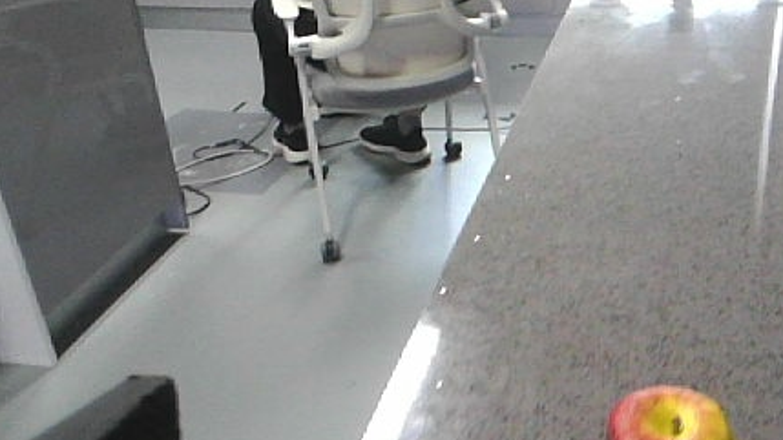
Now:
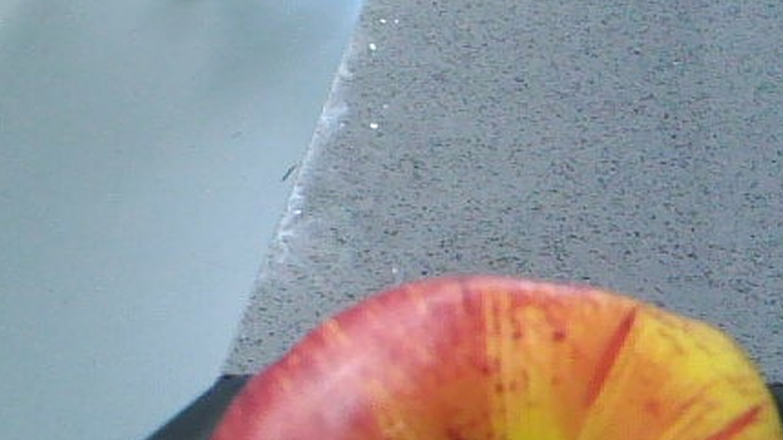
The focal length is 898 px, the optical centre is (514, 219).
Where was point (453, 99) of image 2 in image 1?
[567, 224]
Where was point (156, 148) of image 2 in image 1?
[279, 397]
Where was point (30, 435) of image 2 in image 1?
out of view
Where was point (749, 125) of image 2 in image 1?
out of view
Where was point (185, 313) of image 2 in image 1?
out of view
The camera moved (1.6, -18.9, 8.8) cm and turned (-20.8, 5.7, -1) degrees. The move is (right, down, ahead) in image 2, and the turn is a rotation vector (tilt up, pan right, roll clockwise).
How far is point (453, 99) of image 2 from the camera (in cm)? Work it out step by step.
In image 1: (567, 224)
Lens distortion: small
With the camera's turn undone = (567, 224) rotated by (20.8, -5.7, 1) degrees = (480, -116)
Shift in y = -116 - 99 = -215 px
Pixels from centre = -116 - 219 = -335 px
Depth = (focal length * move down - pixels from centre * move ahead) / shift = (898 * (-18.9) - (-335) * 8.8) / (-215) = (-16972.2 - (-2948)) / (-215) = -14024.2 / (-215) = 65.2 cm
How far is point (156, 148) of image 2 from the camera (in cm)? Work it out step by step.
In image 1: (279, 397)
Lens distortion: small
With the camera's turn undone = (279, 397) rotated by (20.8, -5.7, 1) degrees = (181, 62)
Shift in y = 62 - 148 = -86 px
Pixels from centre = 62 - 219 = -157 px
Depth = (focal length * move down - pixels from centre * move ahead) / shift = (898 * (-18.9) - (-157) * 8.8) / (-86) = (-16972.2 - (-1381.6)) / (-86) = -15590.6 / (-86) = 181.3 cm
